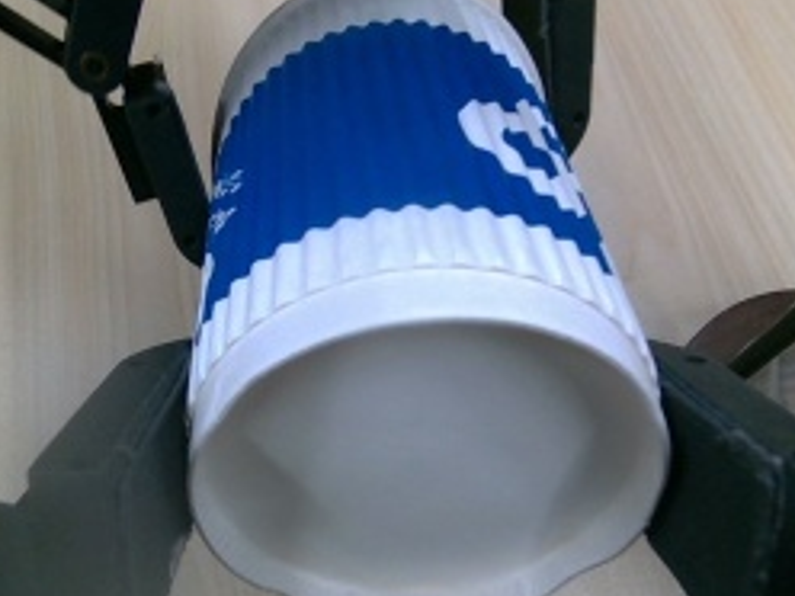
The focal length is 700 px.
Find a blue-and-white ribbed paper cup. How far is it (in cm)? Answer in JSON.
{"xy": [431, 447], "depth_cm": 7.8}
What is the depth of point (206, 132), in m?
0.278
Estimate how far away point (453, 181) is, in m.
0.078
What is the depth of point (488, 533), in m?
0.086
